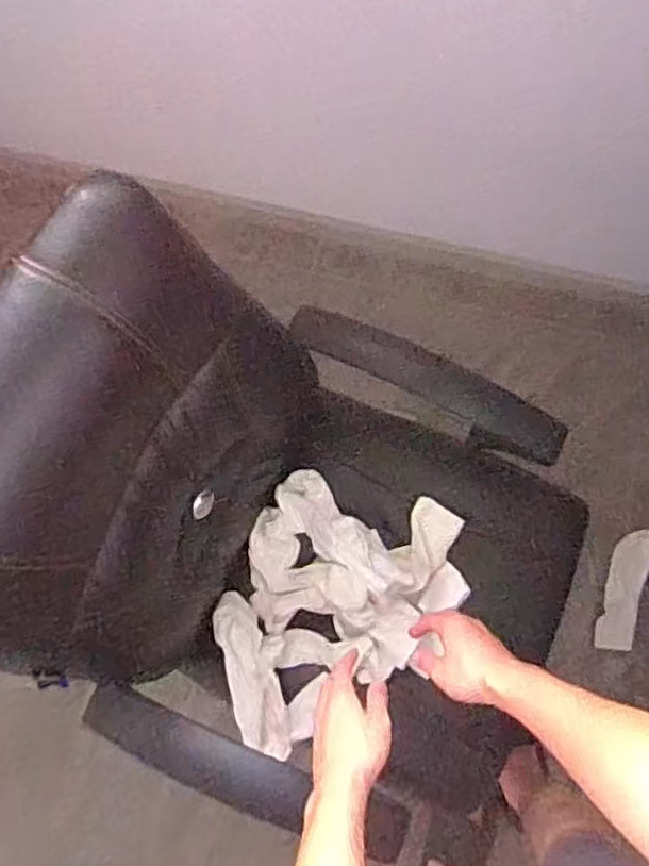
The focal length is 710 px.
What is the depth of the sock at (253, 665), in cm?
98.5
